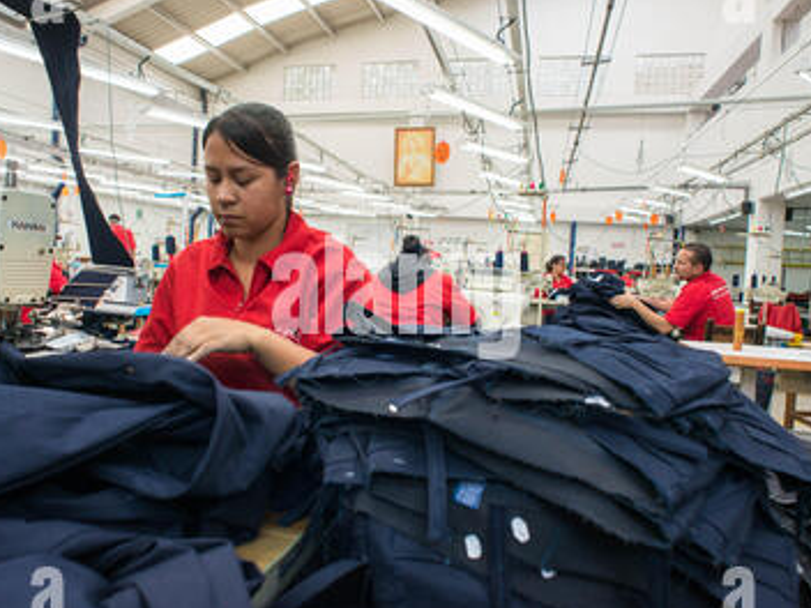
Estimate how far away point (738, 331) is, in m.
3.217
